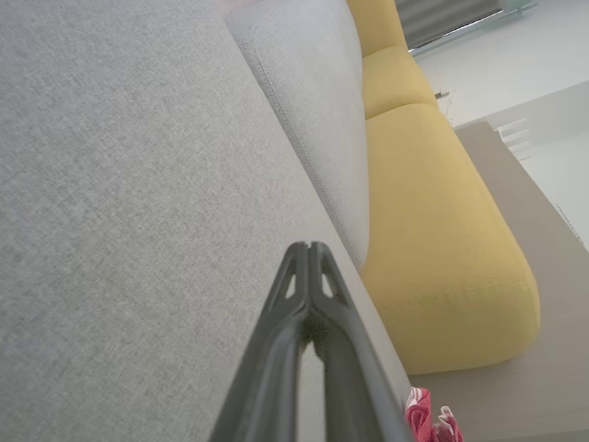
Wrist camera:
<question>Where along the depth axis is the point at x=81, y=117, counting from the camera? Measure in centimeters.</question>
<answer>16.1 cm</answer>
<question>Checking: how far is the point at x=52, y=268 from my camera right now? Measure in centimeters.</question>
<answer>13.4 cm</answer>
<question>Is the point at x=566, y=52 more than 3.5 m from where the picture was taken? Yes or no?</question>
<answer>no</answer>
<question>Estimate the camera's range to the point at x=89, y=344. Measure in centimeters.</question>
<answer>13.9 cm</answer>
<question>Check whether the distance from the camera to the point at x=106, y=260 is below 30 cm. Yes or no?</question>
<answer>yes</answer>
